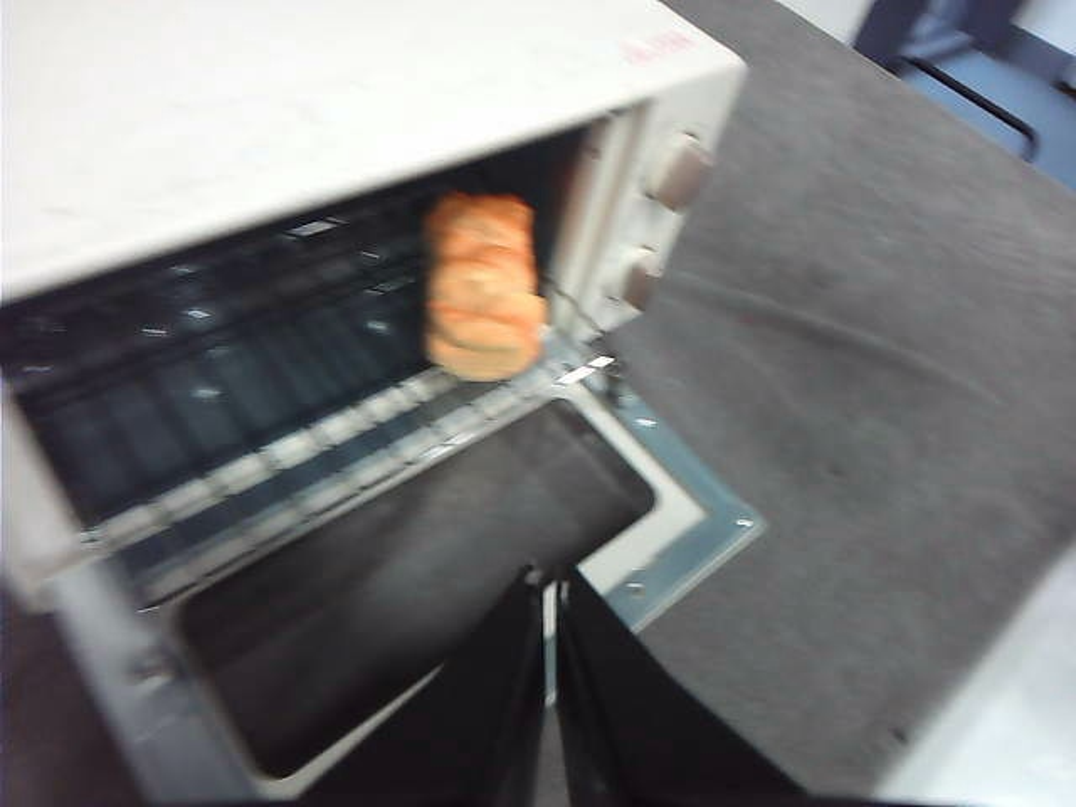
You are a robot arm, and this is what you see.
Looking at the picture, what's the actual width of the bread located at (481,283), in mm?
54 mm.

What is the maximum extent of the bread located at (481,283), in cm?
9.8 cm.

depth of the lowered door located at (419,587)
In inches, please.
15.3 in.

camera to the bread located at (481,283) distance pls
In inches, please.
14.2 in.

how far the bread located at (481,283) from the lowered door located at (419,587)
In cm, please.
15.7 cm.

